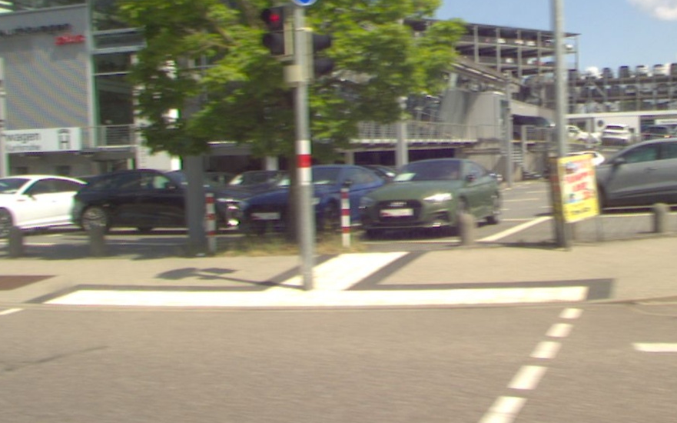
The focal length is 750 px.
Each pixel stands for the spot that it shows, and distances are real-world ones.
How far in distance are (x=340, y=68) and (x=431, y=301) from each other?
158 inches

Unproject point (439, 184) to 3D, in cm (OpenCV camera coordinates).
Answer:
(185, -47, 1348)

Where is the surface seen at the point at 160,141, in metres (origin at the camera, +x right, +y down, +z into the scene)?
(-2.67, -1.04, 12.00)

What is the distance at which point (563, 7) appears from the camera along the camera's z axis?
34.1ft

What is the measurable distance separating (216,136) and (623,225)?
7588 millimetres

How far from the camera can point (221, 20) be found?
1112 centimetres

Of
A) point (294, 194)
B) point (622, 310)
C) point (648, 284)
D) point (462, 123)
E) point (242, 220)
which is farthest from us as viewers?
point (462, 123)

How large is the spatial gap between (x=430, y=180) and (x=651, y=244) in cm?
453

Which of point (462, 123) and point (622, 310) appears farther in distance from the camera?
point (462, 123)

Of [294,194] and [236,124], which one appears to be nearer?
[236,124]

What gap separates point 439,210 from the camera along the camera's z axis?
12.8m

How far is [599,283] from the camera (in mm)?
8194

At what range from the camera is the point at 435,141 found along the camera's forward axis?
42.3 meters

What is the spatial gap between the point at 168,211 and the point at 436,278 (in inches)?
380

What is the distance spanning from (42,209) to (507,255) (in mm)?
12614

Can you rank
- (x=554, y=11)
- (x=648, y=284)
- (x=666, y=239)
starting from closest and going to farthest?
(x=648, y=284), (x=554, y=11), (x=666, y=239)

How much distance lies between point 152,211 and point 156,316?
9.72 metres

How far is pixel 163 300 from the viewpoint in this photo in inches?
347

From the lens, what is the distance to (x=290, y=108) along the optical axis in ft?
40.5

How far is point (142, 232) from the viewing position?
725 inches

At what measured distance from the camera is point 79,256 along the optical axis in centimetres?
1250

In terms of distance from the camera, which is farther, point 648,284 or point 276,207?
point 276,207

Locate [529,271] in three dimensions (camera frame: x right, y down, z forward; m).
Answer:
(2.36, 0.71, 9.12)
